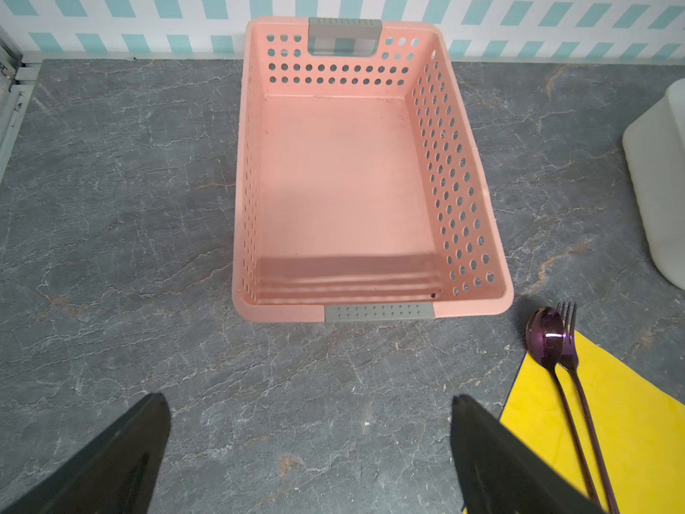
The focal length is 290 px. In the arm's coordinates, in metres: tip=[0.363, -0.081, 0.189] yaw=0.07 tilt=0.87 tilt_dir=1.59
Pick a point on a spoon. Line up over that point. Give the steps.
Spoon: pixel (546, 327)
Going straight down, the gripper lands at: (293, 391)
Error right in the picture ≈ 0.239 m
Error up in the picture ≈ 0.049 m
Picture right, in the arm's axes = (cos(yaw), sin(yaw)) = (cos(0.07), sin(0.07)) = (0.998, 0.070)
Picture up, in the arm's axes = (-sin(yaw), cos(yaw)) = (-0.070, 0.998)
Move = error right × picture right + error up × picture up = 0.239 × (0.998, 0.070) + 0.049 × (-0.070, 0.998) = (0.235, 0.066) m
New position = tip + move = (0.363, -0.081) + (0.235, 0.066) = (0.598, -0.015) m
Length of the move = √(0.235² + 0.066²) = 0.244 m
Lined up before the move (within 0.02 m)? 0.244 ≥ 0.02, so no
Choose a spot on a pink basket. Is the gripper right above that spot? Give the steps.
Pink basket: pixel (366, 236)
Going straight down, the gripper lands at: (293, 391)
Error right in the picture ≈ 0.078 m
Error up in the picture ≈ 0.143 m
Picture right, in the arm's axes = (cos(yaw), sin(yaw)) = (cos(0.07), sin(0.07)) = (0.998, 0.070)
Picture up, in the arm's axes = (-sin(yaw), cos(yaw)) = (-0.070, 0.998)
Move = error right × picture right + error up × picture up = 0.078 × (0.998, 0.070) + 0.143 × (-0.070, 0.998) = (0.068, 0.148) m
New position = tip + move = (0.363, -0.081) + (0.068, 0.148) = (0.431, 0.067) m
Length of the move = √(0.068² + 0.148²) = 0.163 m
Lined up (within 0.02 m)? 0.163 ≥ 0.02, so no
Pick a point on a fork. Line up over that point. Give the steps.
Fork: pixel (568, 361)
Going straight down, the gripper lands at: (293, 391)
Error right in the picture ≈ 0.270 m
Error up in the picture ≈ 0.022 m
Picture right, in the arm's axes = (cos(yaw), sin(yaw)) = (cos(0.07), sin(0.07)) = (0.998, 0.070)
Picture up, in the arm's axes = (-sin(yaw), cos(yaw)) = (-0.070, 0.998)
Move = error right × picture right + error up × picture up = 0.270 × (0.998, 0.070) + 0.022 × (-0.070, 0.998) = (0.268, 0.041) m
New position = tip + move = (0.363, -0.081) + (0.268, 0.041) = (0.631, -0.040) m
Length of the move = √(0.268² + 0.041²) = 0.271 m
Lined up before the move (within 0.02 m)? 0.271 ≥ 0.02, so no
